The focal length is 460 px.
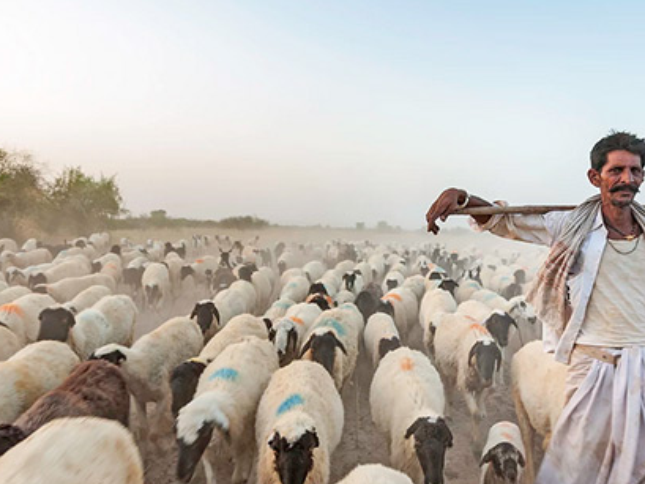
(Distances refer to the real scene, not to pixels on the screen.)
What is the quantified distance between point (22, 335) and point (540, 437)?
8.63m

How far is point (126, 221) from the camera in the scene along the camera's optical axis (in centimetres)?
4418

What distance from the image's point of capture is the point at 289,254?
26.4 metres

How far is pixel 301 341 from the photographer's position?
7.81 meters

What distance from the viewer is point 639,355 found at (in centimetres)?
255

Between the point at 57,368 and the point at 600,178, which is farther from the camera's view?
the point at 57,368

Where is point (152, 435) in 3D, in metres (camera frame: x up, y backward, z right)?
(-2.59, -6.39, -2.15)

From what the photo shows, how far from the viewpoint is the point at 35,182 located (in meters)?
32.8

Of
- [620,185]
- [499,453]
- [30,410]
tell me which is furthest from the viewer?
[30,410]

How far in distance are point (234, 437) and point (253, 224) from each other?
55.5 metres

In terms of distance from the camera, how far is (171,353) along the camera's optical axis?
760cm

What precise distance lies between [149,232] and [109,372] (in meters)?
38.6

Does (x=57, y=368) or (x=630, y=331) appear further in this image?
(x=57, y=368)

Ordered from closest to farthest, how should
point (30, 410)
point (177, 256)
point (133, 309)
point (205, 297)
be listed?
point (30, 410) < point (133, 309) < point (205, 297) < point (177, 256)

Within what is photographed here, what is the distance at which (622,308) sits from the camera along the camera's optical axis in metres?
2.64

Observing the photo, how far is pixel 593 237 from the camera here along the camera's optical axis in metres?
2.72

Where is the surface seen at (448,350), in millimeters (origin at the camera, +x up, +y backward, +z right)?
(-1812, -7191, 2117)

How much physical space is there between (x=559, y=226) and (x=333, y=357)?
167 inches

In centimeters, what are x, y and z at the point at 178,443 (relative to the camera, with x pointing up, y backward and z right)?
(-197, -462, -132)

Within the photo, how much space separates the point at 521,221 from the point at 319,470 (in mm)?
2768

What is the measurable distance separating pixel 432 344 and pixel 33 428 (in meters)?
6.01

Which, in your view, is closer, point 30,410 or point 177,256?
point 30,410

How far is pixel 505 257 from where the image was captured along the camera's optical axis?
3114cm
